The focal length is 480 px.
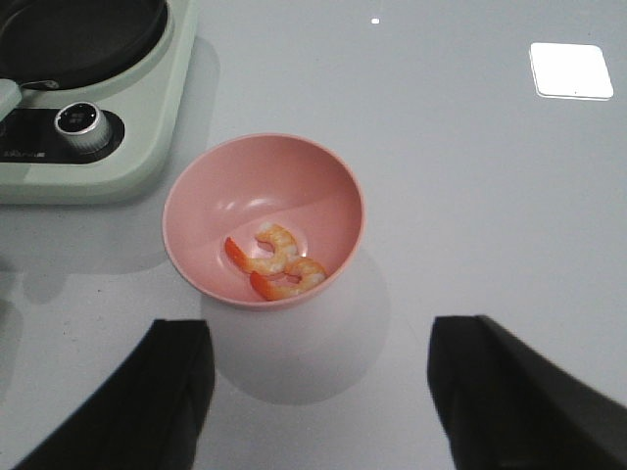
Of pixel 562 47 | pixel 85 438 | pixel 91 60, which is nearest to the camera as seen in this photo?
pixel 85 438

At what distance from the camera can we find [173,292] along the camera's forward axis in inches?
14.14

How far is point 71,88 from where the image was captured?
37.6 cm

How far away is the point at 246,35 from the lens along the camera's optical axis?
0.495 meters

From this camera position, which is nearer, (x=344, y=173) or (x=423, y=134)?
(x=344, y=173)

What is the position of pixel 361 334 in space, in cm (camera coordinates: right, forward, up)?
(3.5, 34.0, -7.8)

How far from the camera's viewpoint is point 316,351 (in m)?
0.335

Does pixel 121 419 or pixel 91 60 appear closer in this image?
pixel 121 419

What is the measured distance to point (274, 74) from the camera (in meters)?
0.467

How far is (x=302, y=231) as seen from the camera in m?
0.366

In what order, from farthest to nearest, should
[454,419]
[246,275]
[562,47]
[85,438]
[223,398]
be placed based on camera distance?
[562,47] → [246,275] → [223,398] → [454,419] → [85,438]

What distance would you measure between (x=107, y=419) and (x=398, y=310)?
28.6 centimetres

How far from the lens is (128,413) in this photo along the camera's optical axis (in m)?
0.082

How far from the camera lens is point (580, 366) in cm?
32.6

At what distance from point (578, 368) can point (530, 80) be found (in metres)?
0.268

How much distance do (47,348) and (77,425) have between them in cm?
30.2

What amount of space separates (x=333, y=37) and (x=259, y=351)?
1.063 feet

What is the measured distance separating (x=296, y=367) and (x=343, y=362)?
0.106 feet

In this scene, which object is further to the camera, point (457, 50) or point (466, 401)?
point (457, 50)

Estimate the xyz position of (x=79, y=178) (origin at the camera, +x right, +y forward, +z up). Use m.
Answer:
(-0.159, 0.335, 0.031)

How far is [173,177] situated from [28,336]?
0.159m

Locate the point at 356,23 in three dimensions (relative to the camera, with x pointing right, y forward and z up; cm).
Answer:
(4.7, 50.2, 20.7)

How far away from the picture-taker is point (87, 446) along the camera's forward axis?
7.5 cm
